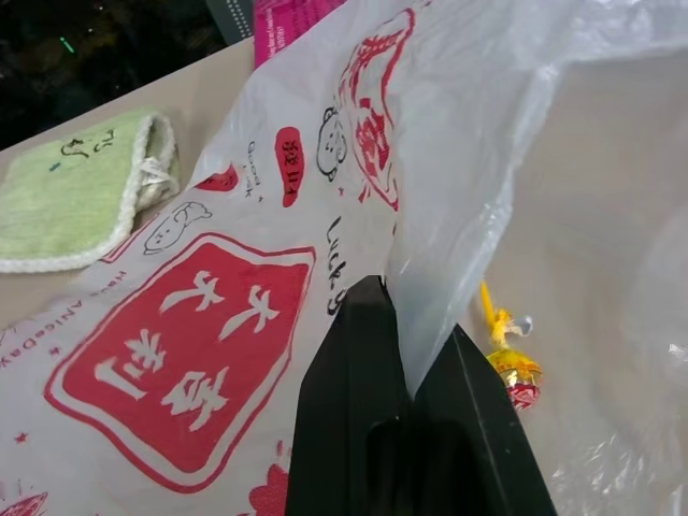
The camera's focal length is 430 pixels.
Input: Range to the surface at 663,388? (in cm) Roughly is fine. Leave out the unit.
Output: 16
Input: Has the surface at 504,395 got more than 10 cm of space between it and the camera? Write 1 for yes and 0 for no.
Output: 0
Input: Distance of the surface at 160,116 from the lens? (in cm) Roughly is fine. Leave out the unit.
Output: 34
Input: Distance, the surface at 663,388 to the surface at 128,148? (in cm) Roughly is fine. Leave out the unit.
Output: 35
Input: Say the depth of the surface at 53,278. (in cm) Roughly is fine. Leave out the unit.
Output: 30
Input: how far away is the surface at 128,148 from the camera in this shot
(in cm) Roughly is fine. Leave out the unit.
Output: 32
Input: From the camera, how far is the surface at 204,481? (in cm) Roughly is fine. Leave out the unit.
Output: 14
